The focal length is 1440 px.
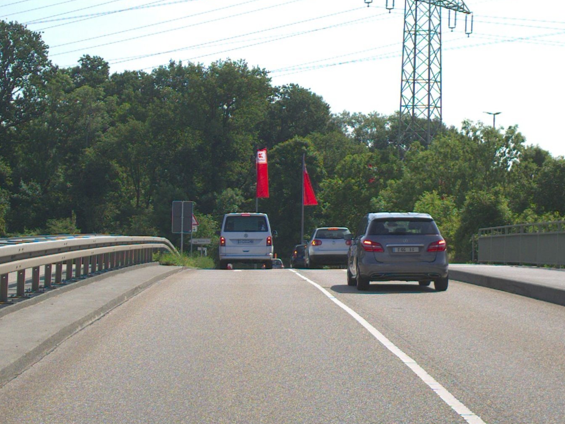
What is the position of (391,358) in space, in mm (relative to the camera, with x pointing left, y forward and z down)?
(-1055, 14015, 1412)

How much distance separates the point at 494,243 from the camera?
4953 cm

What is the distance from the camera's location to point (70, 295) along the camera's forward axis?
20.7m

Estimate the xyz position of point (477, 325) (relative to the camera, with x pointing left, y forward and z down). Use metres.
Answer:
(-2.48, 18.44, 1.44)

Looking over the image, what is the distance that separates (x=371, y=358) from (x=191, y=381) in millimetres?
2499

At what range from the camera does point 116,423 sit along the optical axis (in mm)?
9638

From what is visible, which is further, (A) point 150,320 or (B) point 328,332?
(A) point 150,320

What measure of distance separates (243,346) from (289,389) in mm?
3708

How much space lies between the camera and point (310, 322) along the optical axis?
18718mm

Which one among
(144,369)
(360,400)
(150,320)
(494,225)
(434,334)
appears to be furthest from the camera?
(494,225)

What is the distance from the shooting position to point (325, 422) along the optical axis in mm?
9830

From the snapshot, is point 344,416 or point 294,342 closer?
point 344,416

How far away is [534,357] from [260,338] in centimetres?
321

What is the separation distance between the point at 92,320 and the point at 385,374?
209 inches

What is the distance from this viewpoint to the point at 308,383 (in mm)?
11902

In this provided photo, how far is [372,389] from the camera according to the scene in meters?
11.7

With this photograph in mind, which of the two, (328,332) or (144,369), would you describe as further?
(328,332)

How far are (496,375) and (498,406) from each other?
210 cm

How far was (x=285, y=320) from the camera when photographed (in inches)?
749

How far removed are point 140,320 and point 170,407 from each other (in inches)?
324

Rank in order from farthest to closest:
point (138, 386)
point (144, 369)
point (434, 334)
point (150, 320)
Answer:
point (150, 320) > point (434, 334) > point (144, 369) > point (138, 386)

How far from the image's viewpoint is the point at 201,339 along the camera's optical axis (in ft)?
52.3

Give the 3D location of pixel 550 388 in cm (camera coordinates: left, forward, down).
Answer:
(-220, 1191, 144)
